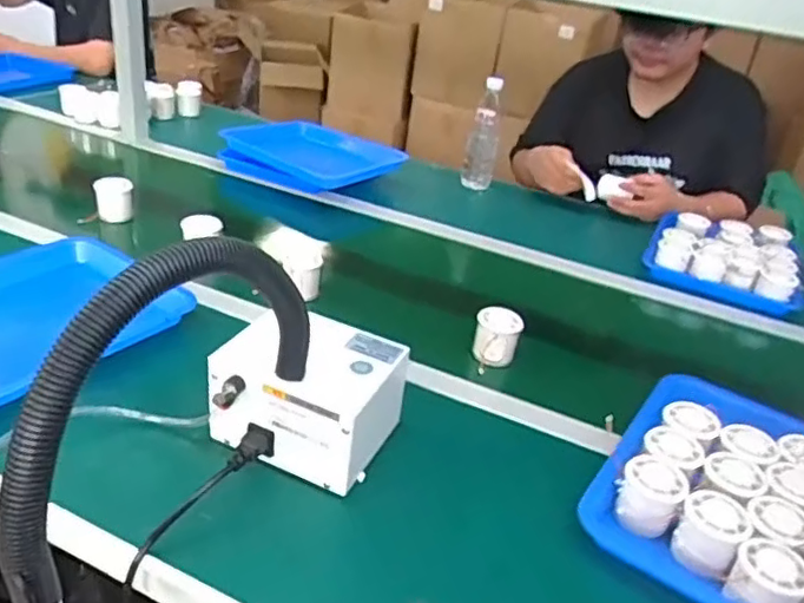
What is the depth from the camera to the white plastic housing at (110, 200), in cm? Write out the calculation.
Edge pixels: (113, 176), (113, 223)
Real size across the line of sight ≈ 7.8 cm
Size in pixels = 223 − 176 = 47 px
Focal length ≈ 680 px
Depth = focal length × real size ÷ size in pixels = 680 × 7.8 ÷ 47 = 112.9 cm
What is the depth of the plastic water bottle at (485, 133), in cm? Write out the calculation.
Edge pixels: (496, 75), (472, 190)
Real size across the line of sight ≈ 25.5 cm
Size in pixels = √((496 − 472)² + (190 − 75)²) = 117 px
Depth = focal length × real size ÷ size in pixels = 680 × 25.5 ÷ 117 = 148.2 cm
